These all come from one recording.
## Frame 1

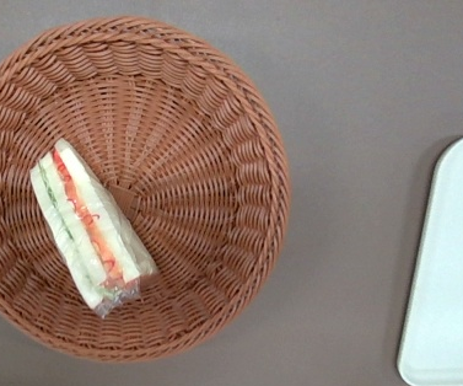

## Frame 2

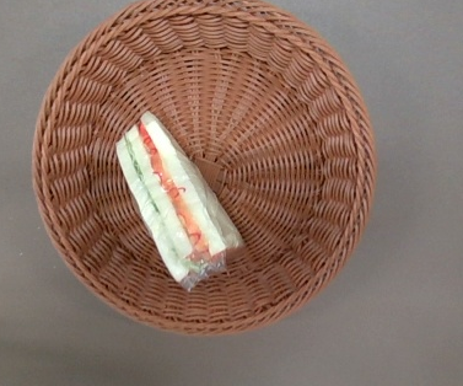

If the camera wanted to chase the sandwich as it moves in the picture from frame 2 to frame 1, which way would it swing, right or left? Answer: Left.
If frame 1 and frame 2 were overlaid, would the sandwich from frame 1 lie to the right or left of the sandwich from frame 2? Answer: Left.
